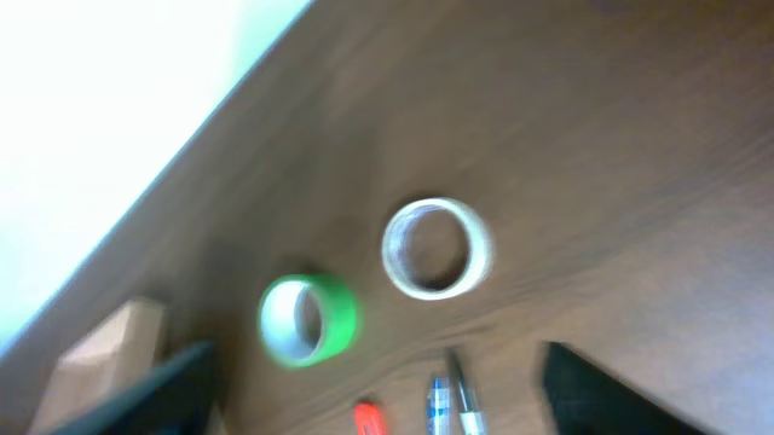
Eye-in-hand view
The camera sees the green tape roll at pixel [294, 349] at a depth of 16.1 inches.
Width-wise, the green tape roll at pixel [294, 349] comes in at 4.0 inches.
